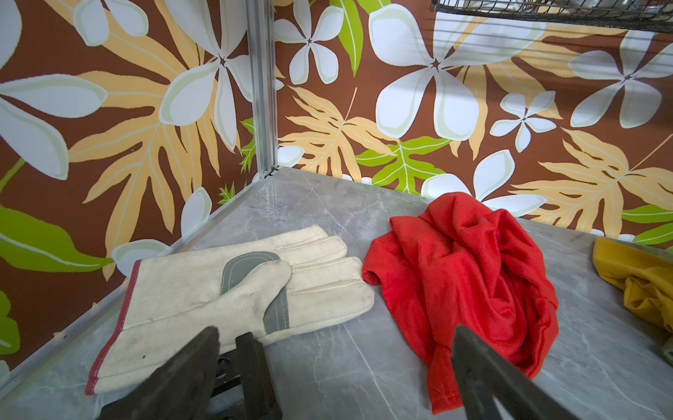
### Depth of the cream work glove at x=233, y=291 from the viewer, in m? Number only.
0.239

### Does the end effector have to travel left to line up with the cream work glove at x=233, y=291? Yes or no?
Yes.

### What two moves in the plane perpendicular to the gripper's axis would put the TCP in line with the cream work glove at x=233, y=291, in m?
0.101 left / 0.090 down

